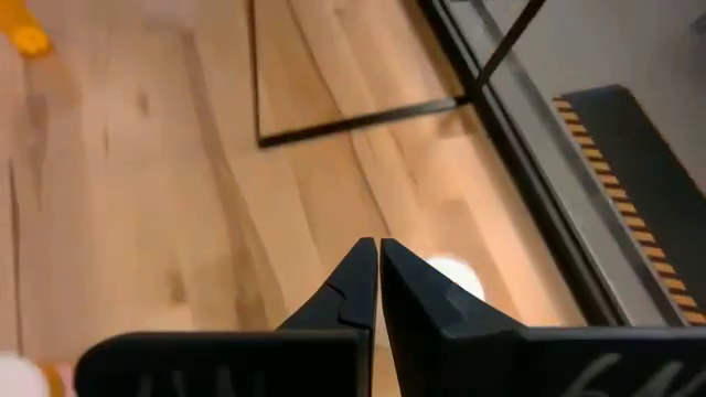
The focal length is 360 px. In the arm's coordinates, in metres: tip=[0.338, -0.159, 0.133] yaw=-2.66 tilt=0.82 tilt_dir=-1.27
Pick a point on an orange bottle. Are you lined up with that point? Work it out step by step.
Orange bottle: at (20, 27)
Spot straight below the gripper: (323, 316)
Offset right in the picture ~ -0.221 m
Offset up in the picture ~ 0.180 m
Picture right, in the arm's axes = (cos(yaw), sin(yaw)) = (cos(-2.66), sin(-2.66)) = (-0.886, -0.463)
Picture up, in the arm's axes = (-sin(yaw), cos(yaw)) = (0.463, -0.886)
Move = offset right * picture right + offset up * picture up = -0.221 * (-0.886, -0.463) + 0.180 * (0.463, -0.886) = (0.279, -0.057) m
Target = tip + move = (0.338, -0.159) + (0.279, -0.057) = (0.617, -0.216) m
Length of the move = sqrt(0.279**2 + (-0.057)**2) = 0.285 m
Lined up (within 0.02 m)? 0.285 >= 0.02, so no
